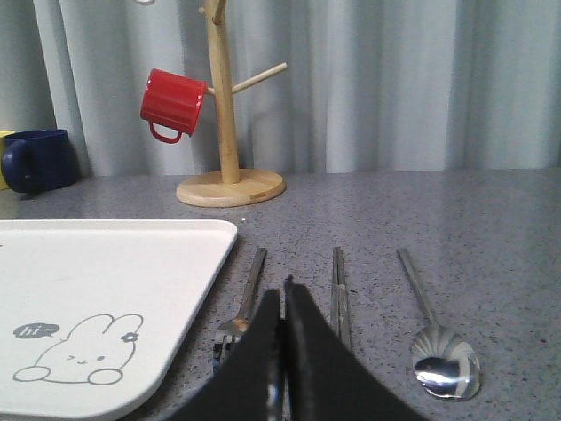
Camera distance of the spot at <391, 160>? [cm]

66.7

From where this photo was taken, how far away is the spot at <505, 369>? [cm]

25.6

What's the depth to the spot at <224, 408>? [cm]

6.5

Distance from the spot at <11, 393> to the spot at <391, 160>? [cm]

55.6

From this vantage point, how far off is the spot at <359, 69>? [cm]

61.7

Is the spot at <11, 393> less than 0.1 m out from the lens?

no

